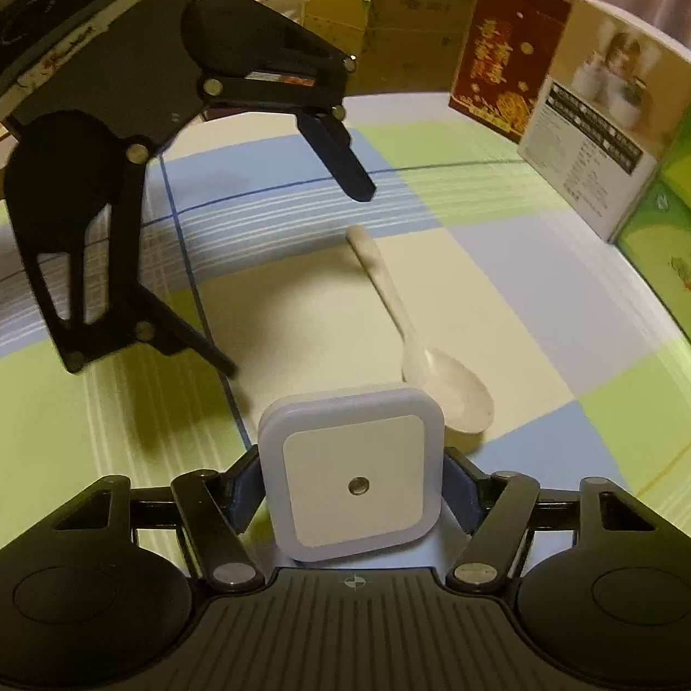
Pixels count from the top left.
Edge to edge, the white square plug-in night light at (350, 463) spans 2.2 inches.
The vector from the red box at (515, 29) to the cream plastic spoon at (464, 399) has a length of 13.4 inches.
The white square plug-in night light at (350, 463) lies at roughly 4.8 inches from the camera.
Looking through the camera, the red box at (515, 29) is about 10.4 inches away.
